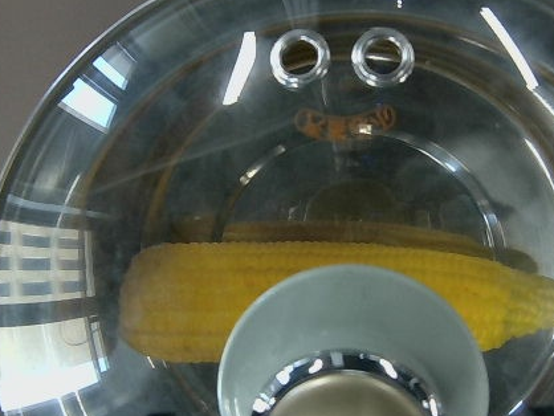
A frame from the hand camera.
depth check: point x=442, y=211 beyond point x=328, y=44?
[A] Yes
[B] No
A
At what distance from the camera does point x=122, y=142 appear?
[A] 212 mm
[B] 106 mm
A
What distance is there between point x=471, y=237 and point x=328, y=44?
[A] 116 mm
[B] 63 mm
A
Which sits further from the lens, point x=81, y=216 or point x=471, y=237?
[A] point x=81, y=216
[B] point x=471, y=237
B
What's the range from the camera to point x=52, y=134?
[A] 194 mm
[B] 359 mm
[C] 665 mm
A
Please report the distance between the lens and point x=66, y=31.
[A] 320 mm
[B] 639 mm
A
